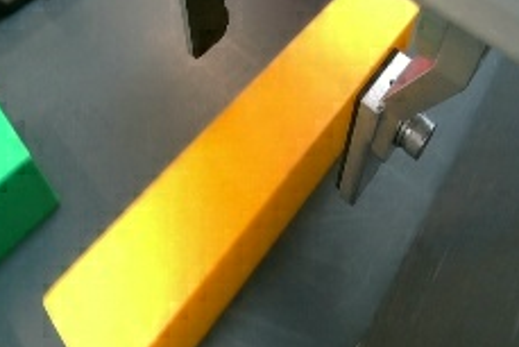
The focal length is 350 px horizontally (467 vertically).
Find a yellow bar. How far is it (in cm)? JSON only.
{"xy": [137, 305], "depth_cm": 11.8}
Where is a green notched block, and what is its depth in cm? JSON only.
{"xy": [10, 196], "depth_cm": 15.4}
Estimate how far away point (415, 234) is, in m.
0.169
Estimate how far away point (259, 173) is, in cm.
14.0
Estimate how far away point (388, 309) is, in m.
0.141
